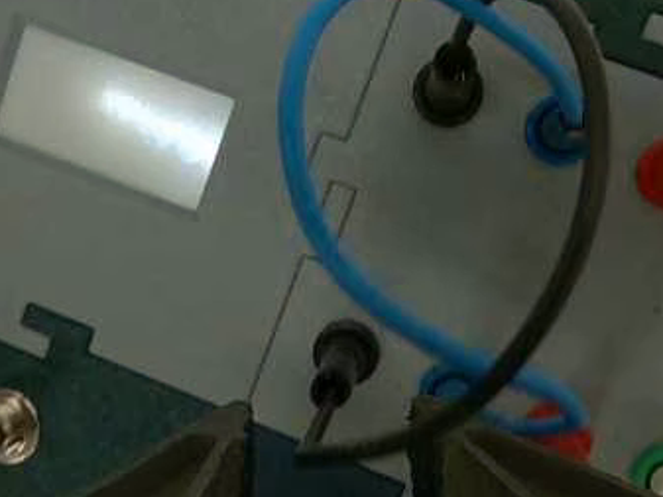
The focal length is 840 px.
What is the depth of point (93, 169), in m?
0.178
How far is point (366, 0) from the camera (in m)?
0.165
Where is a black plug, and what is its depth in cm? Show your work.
Position in the image: (449, 79)
Opposite edges: (414, 84), (482, 84)
Span in pixels = 482 − 414 = 68 px
Physical span ≈ 1.3 cm
Depth = focal length × physical span ÷ span in pixels = 840 × 1.3 ÷ 68 = 16.1 cm
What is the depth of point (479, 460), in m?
0.105
